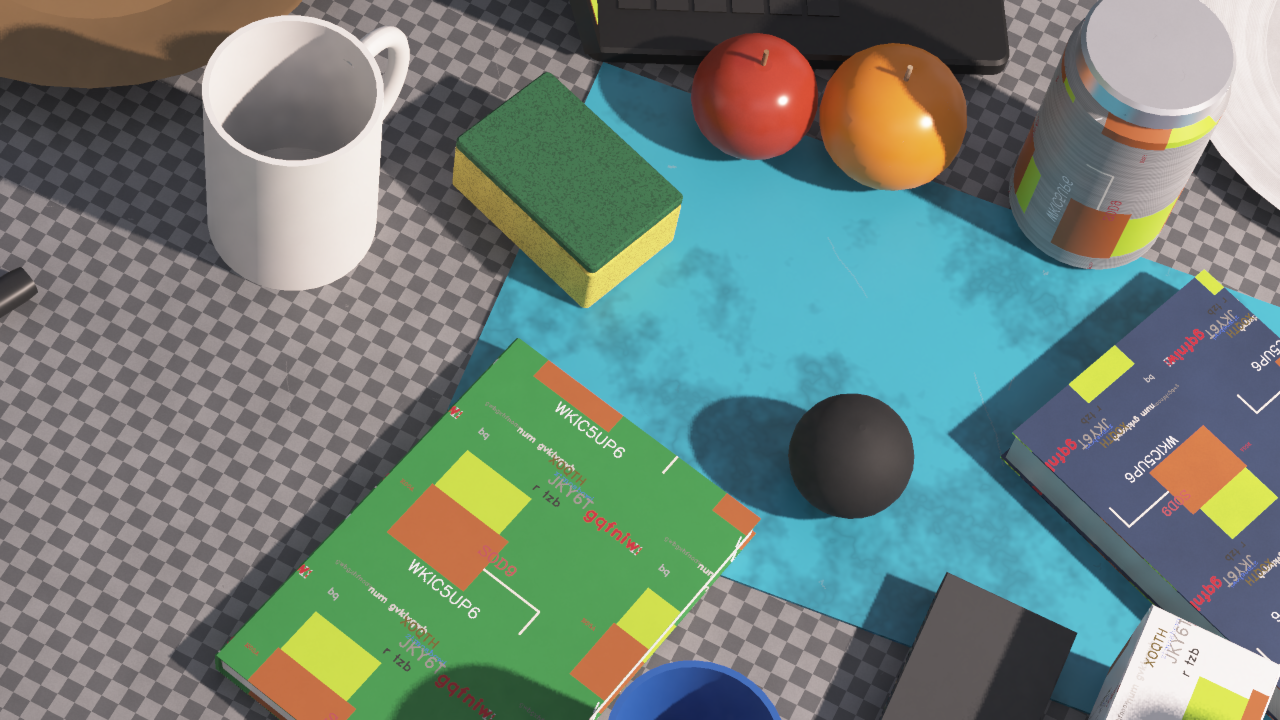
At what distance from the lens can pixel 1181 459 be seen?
4.292 ft

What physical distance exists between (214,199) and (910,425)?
0.338 metres

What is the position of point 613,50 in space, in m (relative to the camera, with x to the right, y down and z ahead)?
(-0.013, -0.152, 1.401)

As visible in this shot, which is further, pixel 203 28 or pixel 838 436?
pixel 203 28

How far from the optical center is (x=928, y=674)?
4.086 feet

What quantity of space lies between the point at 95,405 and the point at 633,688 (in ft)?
0.990

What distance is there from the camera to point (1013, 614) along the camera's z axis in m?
1.264

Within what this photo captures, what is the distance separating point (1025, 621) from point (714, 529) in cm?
14.4

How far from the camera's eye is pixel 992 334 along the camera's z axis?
135.9 cm

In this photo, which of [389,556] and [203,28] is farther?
[203,28]

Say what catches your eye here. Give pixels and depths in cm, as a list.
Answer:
- ball (851,456): 125.9 cm
- mug (289,116): 133.8 cm

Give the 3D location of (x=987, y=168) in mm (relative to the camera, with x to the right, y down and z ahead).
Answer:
(171, -94, 1406)

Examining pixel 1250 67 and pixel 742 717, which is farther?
pixel 1250 67

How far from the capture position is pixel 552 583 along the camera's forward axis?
125.4 cm

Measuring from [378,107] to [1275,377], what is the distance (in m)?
0.437

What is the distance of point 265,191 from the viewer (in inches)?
49.41

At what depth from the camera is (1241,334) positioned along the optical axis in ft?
4.409

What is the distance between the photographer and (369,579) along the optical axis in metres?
1.245
